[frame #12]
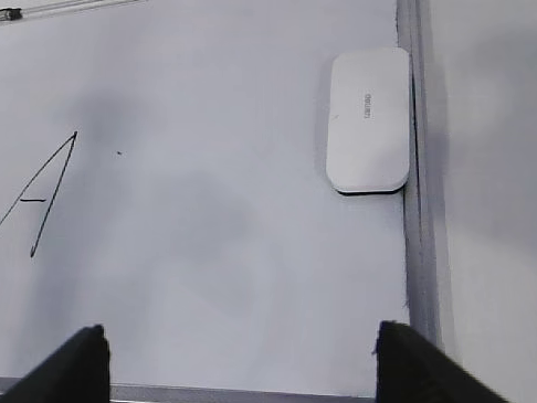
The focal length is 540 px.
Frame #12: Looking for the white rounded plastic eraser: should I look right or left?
right
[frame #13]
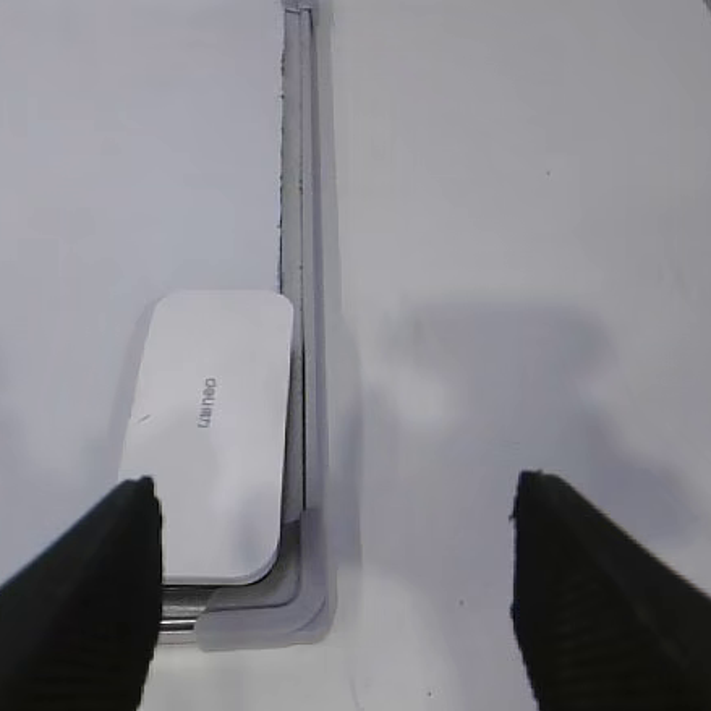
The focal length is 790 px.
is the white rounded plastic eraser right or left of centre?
left
